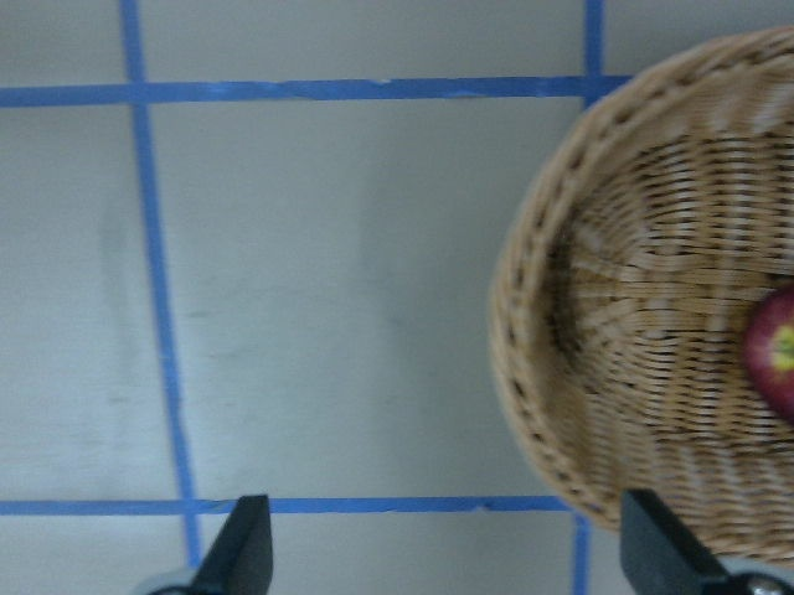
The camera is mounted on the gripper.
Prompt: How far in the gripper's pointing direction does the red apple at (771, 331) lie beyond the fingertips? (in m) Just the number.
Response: 0.144

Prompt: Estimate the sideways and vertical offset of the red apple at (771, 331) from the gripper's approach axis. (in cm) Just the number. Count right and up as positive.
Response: +18.1, +2.4

